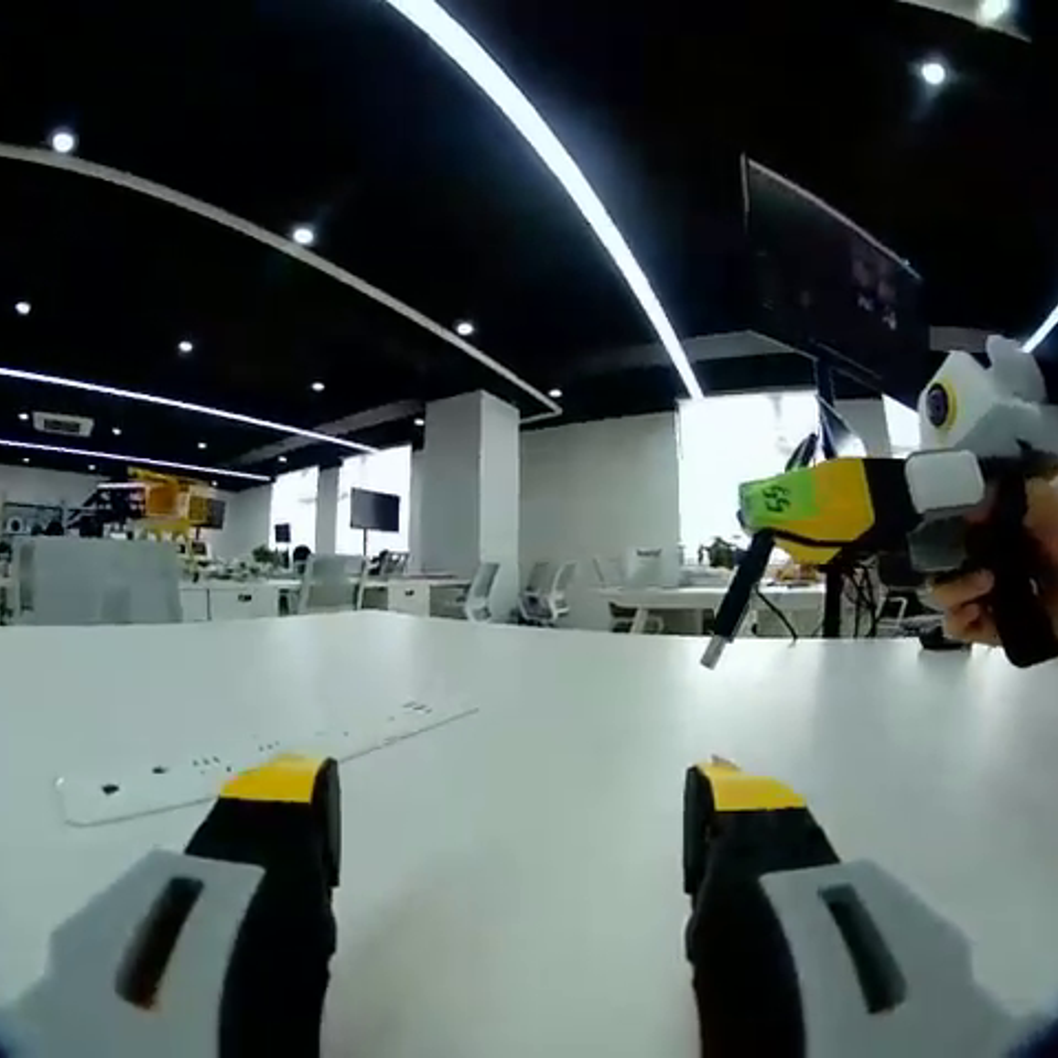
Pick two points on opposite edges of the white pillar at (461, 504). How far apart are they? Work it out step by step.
Physical size ≈ 96.5 cm
Endpoints: (422, 504), (519, 504)
Size in the image = 519 - 422 = 97 px
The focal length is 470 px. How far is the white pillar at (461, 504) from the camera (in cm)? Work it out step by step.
Distance = focal length · physical size / size in the image = 470 · 96.5 / 97 = 467.6 cm
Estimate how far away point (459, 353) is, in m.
4.03
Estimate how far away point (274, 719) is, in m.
0.28
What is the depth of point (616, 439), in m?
5.17
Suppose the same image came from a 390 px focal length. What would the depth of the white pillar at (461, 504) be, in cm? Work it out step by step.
Distance = focal length · physical size / size in the image = 390 · 96.5 / 97 = 388.0 cm
